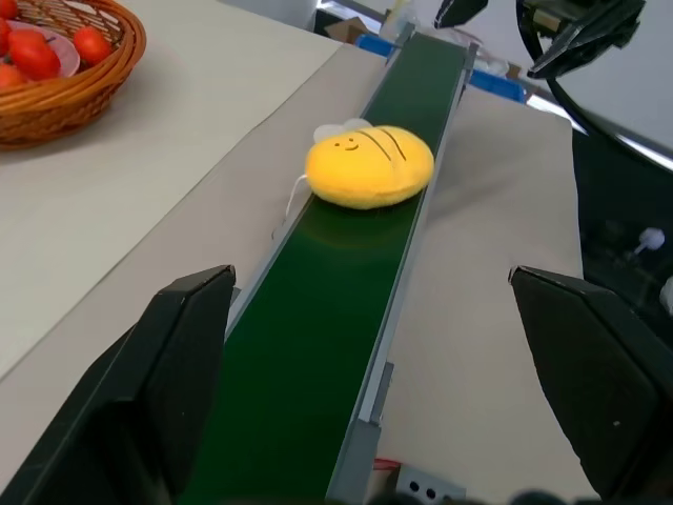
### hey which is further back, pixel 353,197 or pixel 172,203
Pixel 172,203.

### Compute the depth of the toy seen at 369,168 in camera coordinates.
11.3 inches.

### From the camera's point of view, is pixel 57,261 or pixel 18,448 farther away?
Pixel 57,261.

